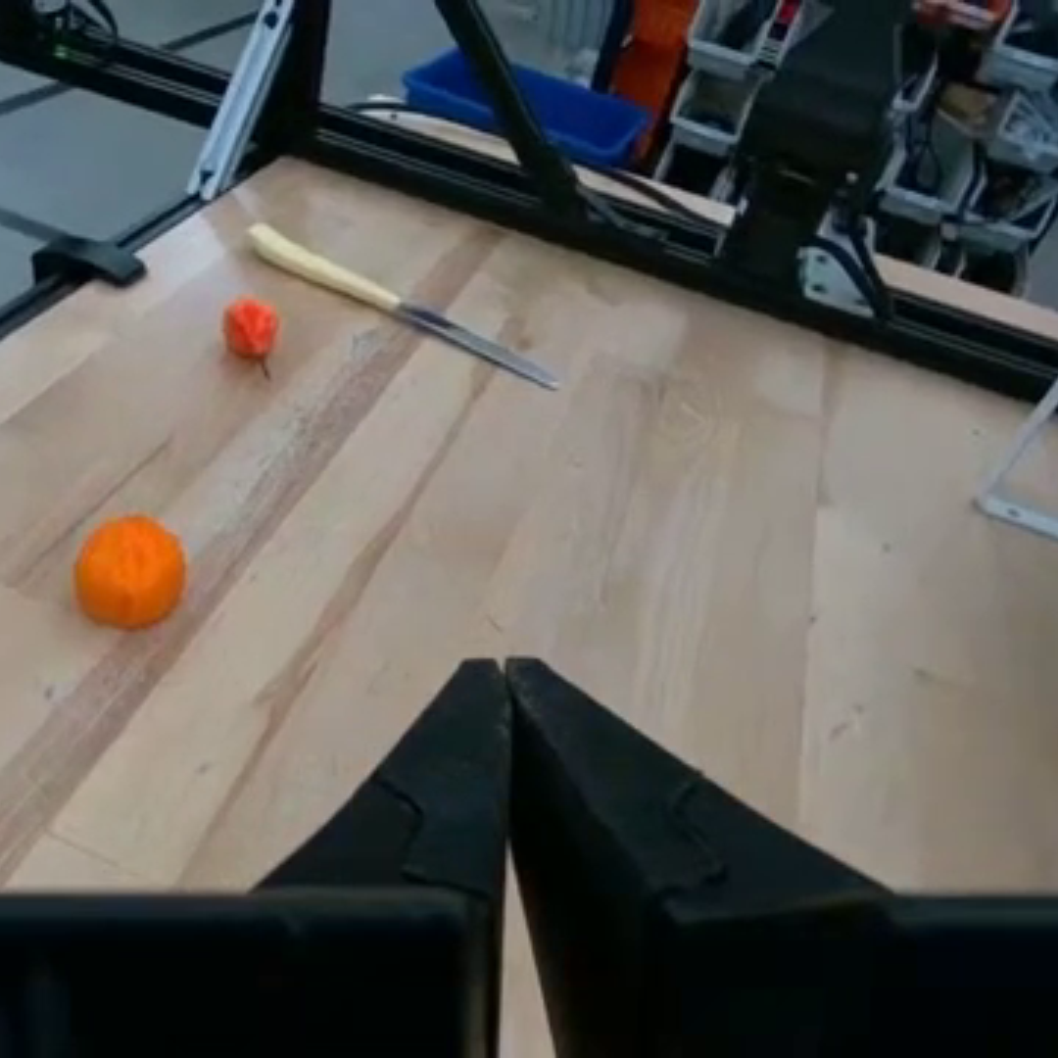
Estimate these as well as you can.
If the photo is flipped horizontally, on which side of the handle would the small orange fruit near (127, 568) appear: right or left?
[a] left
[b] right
b
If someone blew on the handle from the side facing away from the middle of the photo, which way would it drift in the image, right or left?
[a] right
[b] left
a
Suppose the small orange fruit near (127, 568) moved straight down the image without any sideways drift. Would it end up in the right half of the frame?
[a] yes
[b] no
b
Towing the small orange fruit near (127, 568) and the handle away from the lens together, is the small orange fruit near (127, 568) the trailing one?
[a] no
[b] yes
b
